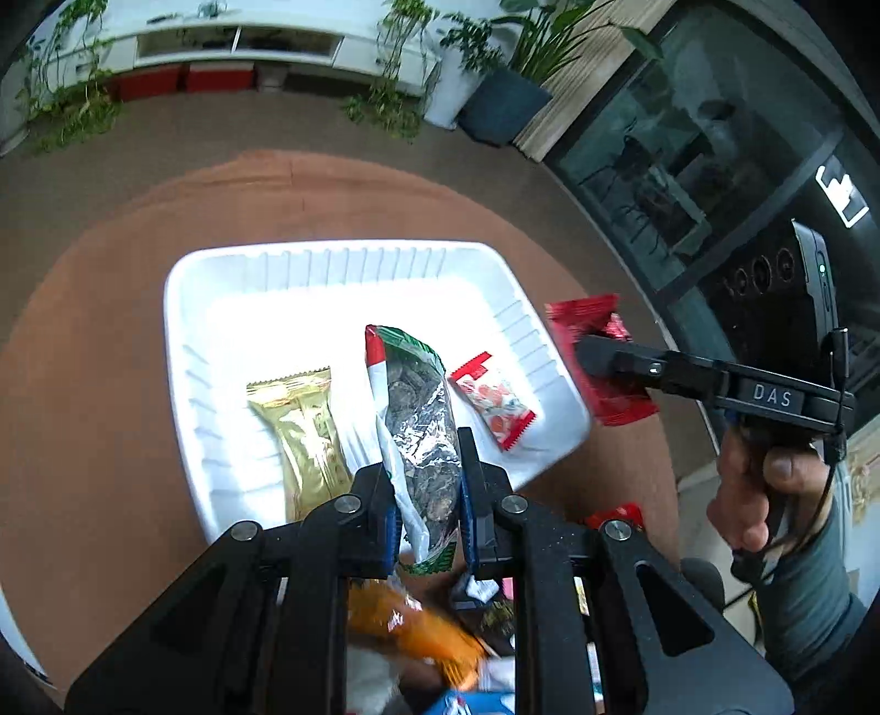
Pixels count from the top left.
Camera directions only: what left/right, up/down and forward/back move takes the chocolate packet at x=407, y=375 to the white tray at x=248, y=314? Round it.
left by 13 cm, up by 4 cm, forward by 12 cm
From the camera's view, compared with the white tray at x=248, y=314, is the red star-patterned biscuit packet at x=478, y=378 right or left?
right
Toward which side of the frame must the red star-patterned biscuit packet at x=478, y=378 be moved to get to the gold snack packet at x=295, y=406? Say left or right.
left
Does moving the chocolate packet at x=407, y=375 to where the red star-patterned biscuit packet at x=478, y=378 is mean moving it farther from the camera or closer to the camera?
farther
